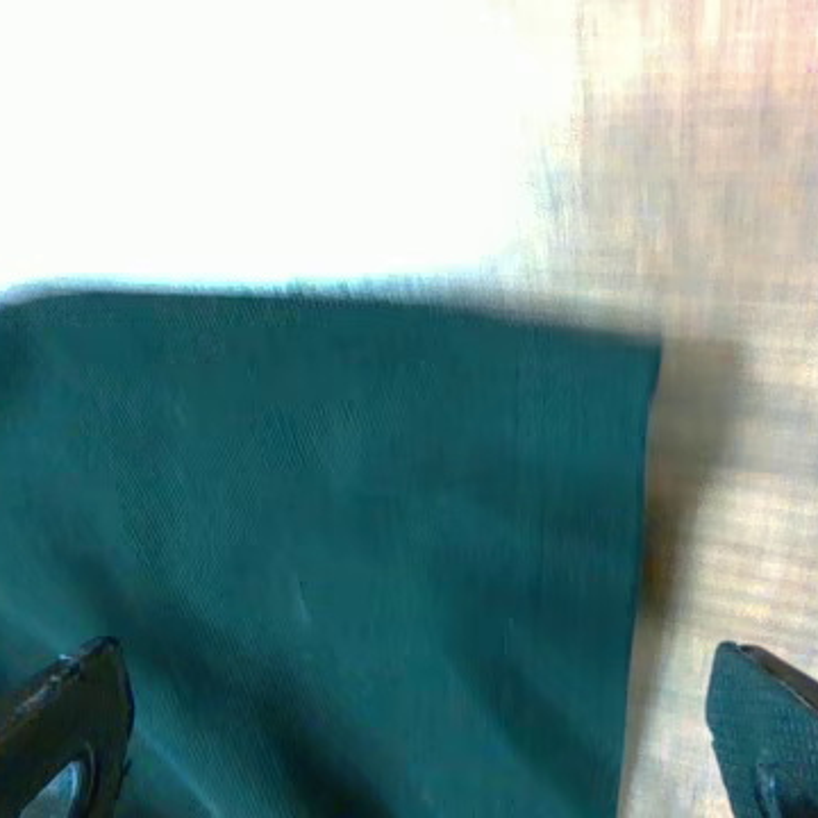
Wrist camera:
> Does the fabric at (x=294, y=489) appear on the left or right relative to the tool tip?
From what I can see, left.
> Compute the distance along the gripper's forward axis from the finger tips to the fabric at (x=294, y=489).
About 1.9 inches.
